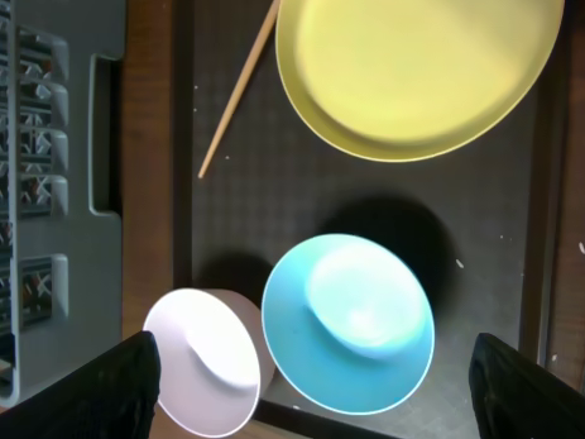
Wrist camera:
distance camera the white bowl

381 mm.

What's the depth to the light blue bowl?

313 mm.

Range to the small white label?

The camera can't see the small white label from here.

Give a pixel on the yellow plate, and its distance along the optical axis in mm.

(416, 56), 277 mm

